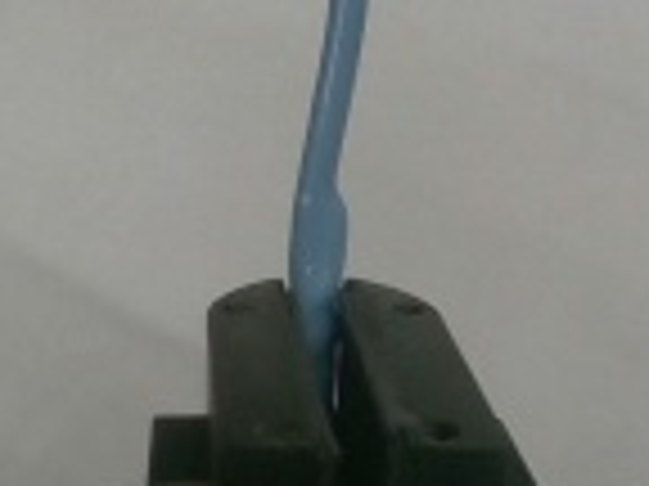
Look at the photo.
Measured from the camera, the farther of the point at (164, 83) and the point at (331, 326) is the point at (164, 83).
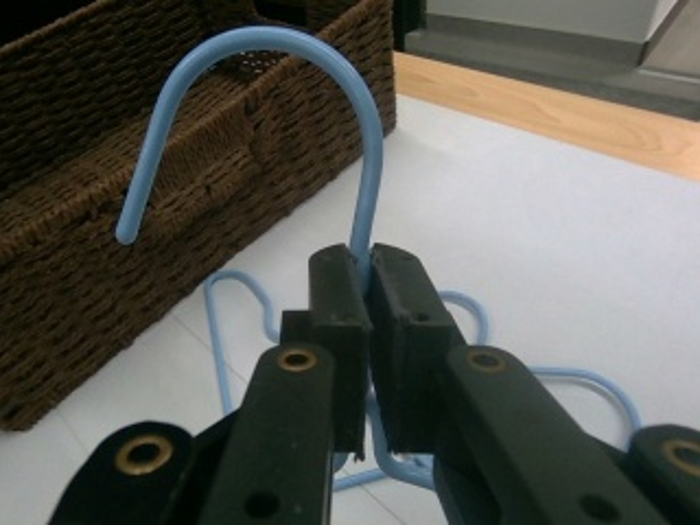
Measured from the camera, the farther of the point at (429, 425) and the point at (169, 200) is the point at (169, 200).
